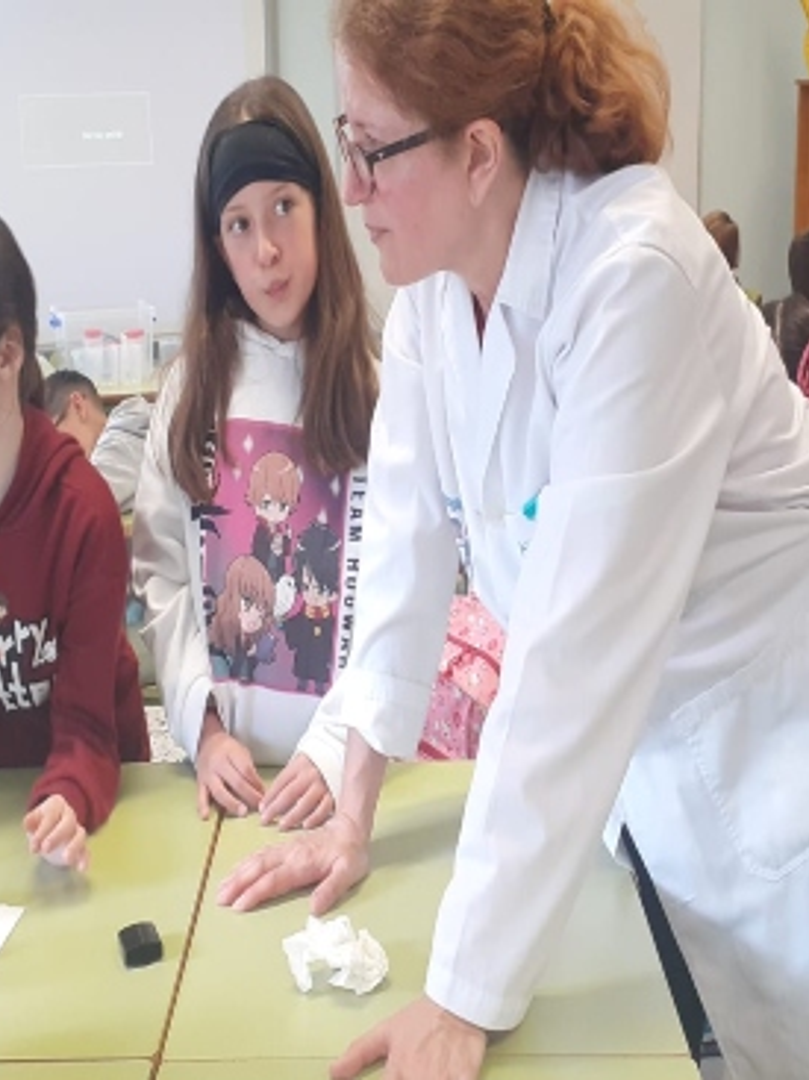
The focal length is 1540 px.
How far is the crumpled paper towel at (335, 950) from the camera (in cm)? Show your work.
Edges: (285, 954), (386, 954)
Actual size ~ 8.8 cm
Apparent size = 386 - 285 = 101 px
Distance = focal length * actual size / apparent size = 1540 * 8.8 / 101 = 134.2 cm
